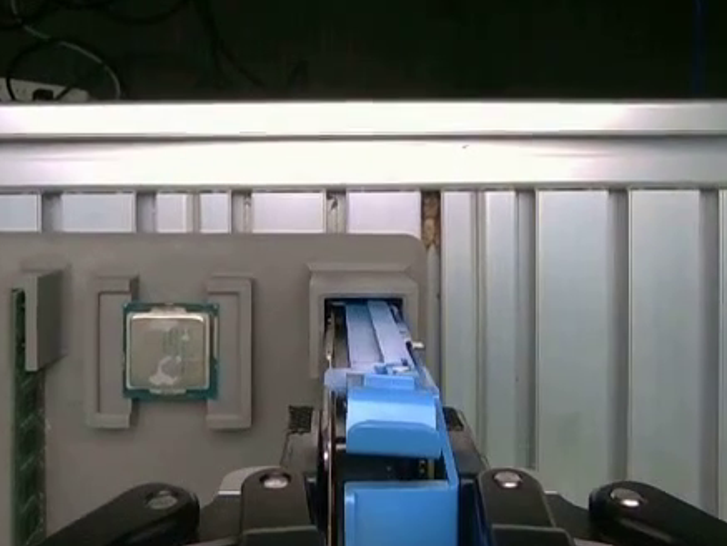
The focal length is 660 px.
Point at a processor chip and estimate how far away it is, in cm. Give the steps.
Location: (172, 355)
Endpoints: (123, 351), (215, 351)
Size in pixels = 215 - 123 = 92 px
Physical size ~ 3.6 cm
Distance from the camera = focal length * physical size / size in pixels = 660 * 3.6 / 92 = 25.8 cm
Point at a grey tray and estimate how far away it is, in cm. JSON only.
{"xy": [281, 262], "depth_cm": 26.7}
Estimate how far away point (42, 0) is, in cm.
110.8
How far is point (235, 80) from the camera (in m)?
1.110
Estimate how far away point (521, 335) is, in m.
0.279
